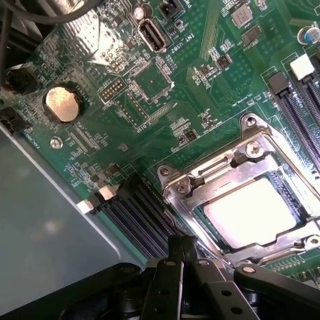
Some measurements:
Edge to edge, how wide is the coin battery at pixel (63, 104)? Round it. Reply in plain English.
2 centimeters or so.
Estimate how far the coin battery at pixel (63, 104) lies from the cpu at pixel (251, 212) in the physical scene. Round it. Reply in plain English.
The distance is about 12 centimeters.
How far is the green motherboard at pixel (148, 87) from me, looking through this camera? Round it. Reply in plain English.
It's roughly 14 centimeters from the lens.
